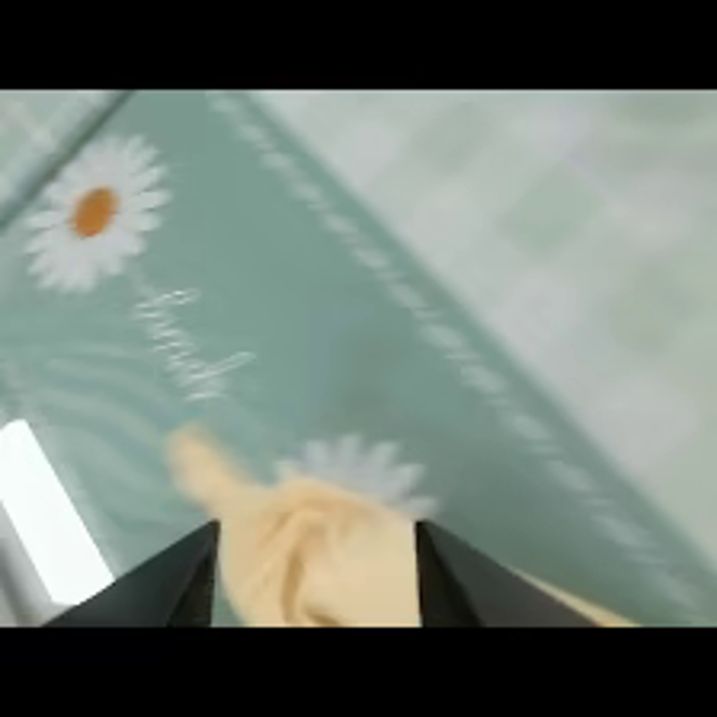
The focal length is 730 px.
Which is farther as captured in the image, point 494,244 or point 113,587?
point 494,244

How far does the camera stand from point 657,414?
0.323 meters

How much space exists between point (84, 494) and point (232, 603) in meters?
0.124

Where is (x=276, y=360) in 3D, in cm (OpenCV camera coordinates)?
(-1.9, -2.1, 40.6)

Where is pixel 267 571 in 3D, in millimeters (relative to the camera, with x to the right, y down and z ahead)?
(-22, 88, 374)

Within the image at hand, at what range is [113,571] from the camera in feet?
1.389

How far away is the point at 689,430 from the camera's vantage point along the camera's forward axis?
31.6cm

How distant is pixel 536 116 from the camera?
37.7cm

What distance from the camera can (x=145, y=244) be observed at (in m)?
0.466

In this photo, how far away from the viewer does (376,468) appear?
1.212 feet

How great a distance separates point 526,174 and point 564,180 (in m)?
0.020

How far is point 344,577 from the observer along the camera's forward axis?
356mm

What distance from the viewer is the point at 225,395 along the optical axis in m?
0.415

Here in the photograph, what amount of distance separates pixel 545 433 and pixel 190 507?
19.4 cm

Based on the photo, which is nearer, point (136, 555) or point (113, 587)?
point (113, 587)

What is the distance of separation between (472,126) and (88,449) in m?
0.290

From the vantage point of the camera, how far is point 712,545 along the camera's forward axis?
303mm

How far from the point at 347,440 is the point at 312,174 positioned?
159 mm

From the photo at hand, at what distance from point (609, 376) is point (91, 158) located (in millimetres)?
370

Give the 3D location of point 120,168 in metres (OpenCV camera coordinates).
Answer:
(-0.128, -0.155, 0.493)

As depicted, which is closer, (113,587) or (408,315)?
(113,587)
